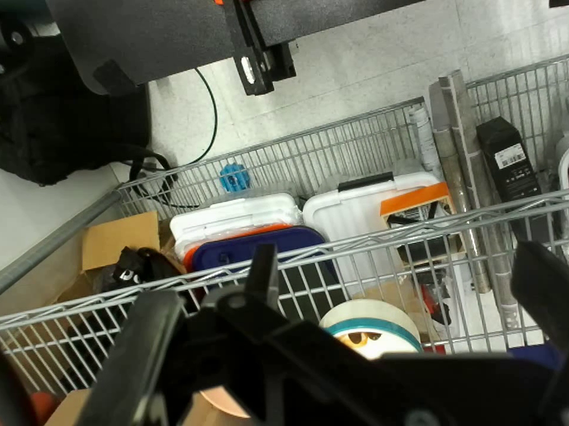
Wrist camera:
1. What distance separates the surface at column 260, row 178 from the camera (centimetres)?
Around 120.3 centimetres.
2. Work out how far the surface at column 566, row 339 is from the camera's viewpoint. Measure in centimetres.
Around 11.7 centimetres.
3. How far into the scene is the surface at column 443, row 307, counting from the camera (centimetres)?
Around 87.3 centimetres.
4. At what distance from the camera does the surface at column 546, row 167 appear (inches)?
Around 36.1 inches.
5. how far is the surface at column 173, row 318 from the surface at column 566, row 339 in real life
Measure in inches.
Around 4.2 inches.
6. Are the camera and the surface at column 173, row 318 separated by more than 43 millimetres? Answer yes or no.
Yes.
